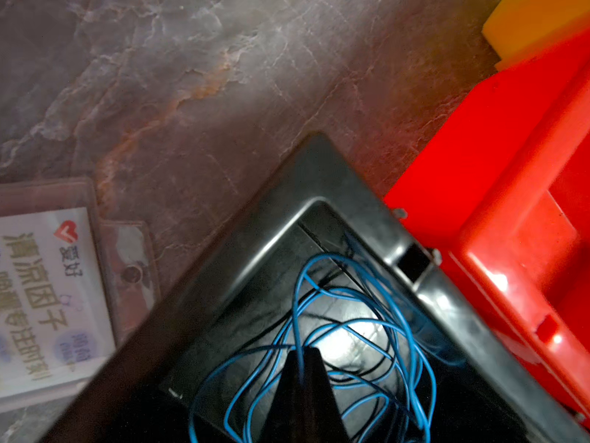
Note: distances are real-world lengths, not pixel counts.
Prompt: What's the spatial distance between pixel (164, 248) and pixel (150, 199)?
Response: around 0.022 m

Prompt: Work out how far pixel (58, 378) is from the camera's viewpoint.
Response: around 0.112 m

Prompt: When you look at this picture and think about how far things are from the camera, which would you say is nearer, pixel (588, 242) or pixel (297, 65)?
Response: pixel (297, 65)

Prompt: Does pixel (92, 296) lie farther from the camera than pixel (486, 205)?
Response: yes

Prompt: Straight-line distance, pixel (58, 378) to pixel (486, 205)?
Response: around 0.172 m

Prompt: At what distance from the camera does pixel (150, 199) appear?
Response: around 0.117 m

